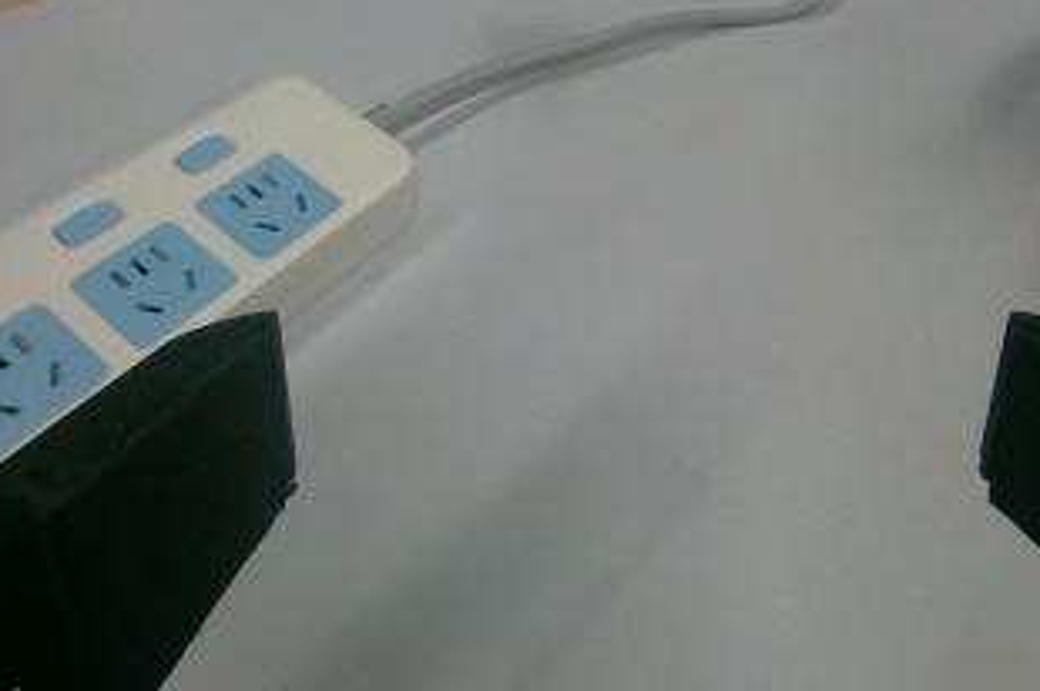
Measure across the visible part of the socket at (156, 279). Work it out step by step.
Real span ~ 3.2 cm
Edges: (105, 318), (199, 248)
Span in pixels = sqrt((199 - 105)**2 + (318 - 248)**2) = 117 px
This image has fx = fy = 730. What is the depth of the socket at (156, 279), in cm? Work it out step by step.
Distance from the camera = focal length * real span / span in pixels = 730 * 3.2 / 117 = 20.0 cm
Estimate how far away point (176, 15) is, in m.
0.323
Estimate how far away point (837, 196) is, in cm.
32.0
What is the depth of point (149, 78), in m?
0.299
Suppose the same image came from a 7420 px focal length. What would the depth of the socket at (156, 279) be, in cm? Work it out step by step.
Distance from the camera = focal length * real span / span in pixels = 7420 * 3.2 / 117 = 202.9 cm
